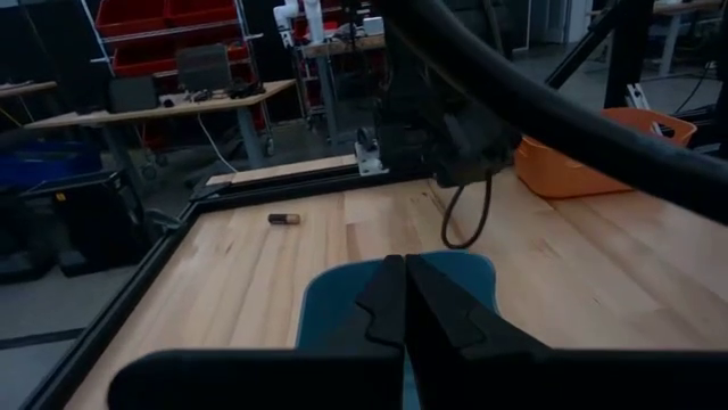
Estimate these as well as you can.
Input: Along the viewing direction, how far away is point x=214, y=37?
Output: 133.6 in
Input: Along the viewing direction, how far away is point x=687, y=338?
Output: 11.2 in
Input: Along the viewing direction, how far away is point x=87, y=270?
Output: 85.6 in
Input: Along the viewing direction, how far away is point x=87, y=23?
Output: 127.8 in
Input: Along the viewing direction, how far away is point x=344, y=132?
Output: 128.2 in
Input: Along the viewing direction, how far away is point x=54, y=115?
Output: 133.9 in
